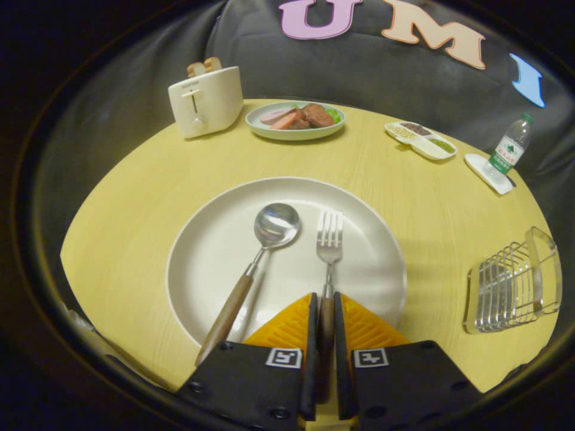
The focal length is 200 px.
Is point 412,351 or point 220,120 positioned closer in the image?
point 412,351

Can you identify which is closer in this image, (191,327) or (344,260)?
(191,327)

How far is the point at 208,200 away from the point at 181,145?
25.1 cm

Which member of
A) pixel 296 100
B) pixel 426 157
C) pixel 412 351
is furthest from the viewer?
pixel 296 100

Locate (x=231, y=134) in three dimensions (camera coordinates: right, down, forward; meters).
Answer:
(-0.133, -0.203, 0.395)

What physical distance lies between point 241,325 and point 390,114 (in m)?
0.73

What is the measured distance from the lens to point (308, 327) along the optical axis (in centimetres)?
9.4

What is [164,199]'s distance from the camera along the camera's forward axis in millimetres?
290

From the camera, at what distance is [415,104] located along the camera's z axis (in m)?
0.43

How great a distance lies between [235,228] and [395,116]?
644 mm

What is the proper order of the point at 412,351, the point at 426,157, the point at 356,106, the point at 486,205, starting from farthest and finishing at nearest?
the point at 356,106 → the point at 426,157 → the point at 486,205 → the point at 412,351

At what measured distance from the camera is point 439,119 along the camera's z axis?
421 millimetres

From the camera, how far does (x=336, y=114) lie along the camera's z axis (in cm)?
40.2

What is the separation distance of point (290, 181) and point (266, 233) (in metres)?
0.08

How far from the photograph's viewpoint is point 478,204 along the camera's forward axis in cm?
22.8

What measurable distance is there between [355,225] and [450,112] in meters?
0.61

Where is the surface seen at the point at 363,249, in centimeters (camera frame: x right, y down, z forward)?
(7.8, 4.1, 19.2)

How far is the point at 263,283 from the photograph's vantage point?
0.18 metres

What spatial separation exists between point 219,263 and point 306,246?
0.10m

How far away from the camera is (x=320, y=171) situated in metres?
0.30

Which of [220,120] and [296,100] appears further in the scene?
[296,100]

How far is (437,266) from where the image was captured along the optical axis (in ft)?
0.59

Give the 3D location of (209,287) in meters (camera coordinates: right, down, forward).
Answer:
(-0.083, 0.082, 0.178)
